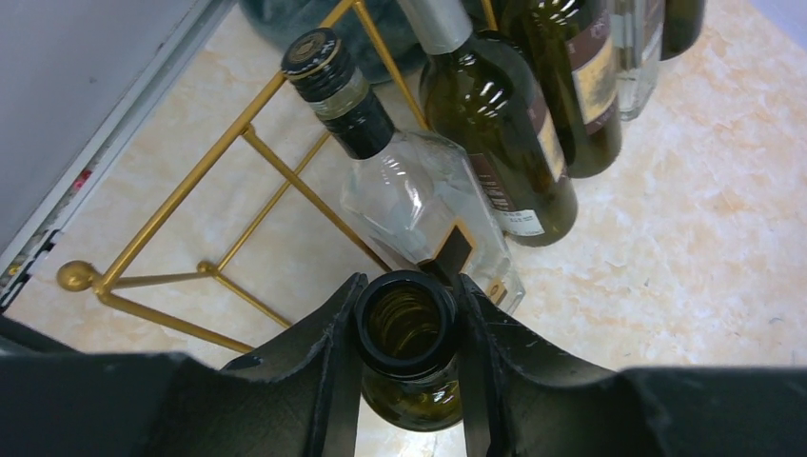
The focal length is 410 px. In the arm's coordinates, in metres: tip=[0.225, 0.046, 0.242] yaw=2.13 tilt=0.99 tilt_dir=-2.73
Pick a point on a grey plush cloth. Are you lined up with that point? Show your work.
Grey plush cloth: at (281, 18)
Spot straight below the gripper: (410, 281)
Offset right in the image: about -0.069 m
Offset up in the image: about 0.218 m
Image right, in the arm's axes = (cos(yaw), sin(yaw)) = (cos(2.13), sin(2.13)) = (-0.531, 0.848)
Image up, in the arm's axes = (-sin(yaw), cos(yaw)) = (-0.848, -0.531)
Move = offset right * image right + offset up * image up = -0.069 * (-0.531, 0.848) + 0.218 * (-0.848, -0.531) = (-0.148, -0.174) m
Goal = tip + move = (0.225, 0.046) + (-0.148, -0.174) = (0.077, -0.128) m
Length of the move = sqrt((-0.148)^2 + (-0.174)^2) = 0.228 m
Lined up (within 0.02 m)? 0.228 >= 0.02, so no
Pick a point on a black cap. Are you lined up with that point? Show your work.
Black cap: at (318, 67)
Spot straight below the gripper: (410, 281)
Offset right in the image: about -0.035 m
Offset up in the image: about 0.082 m
Image right, in the arm's axes = (cos(yaw), sin(yaw)) = (cos(2.13), sin(2.13)) = (-0.531, 0.848)
Image up, in the arm's axes = (-sin(yaw), cos(yaw)) = (-0.848, -0.531)
Move = offset right * image right + offset up * image up = -0.035 * (-0.531, 0.848) + 0.082 * (-0.848, -0.531) = (-0.051, -0.073) m
Goal = tip + move = (0.225, 0.046) + (-0.051, -0.073) = (0.174, -0.027) m
Length of the move = sqrt((-0.051)^2 + (-0.073)^2) = 0.089 m
Lined up (within 0.02 m)? 0.089 >= 0.02, so no
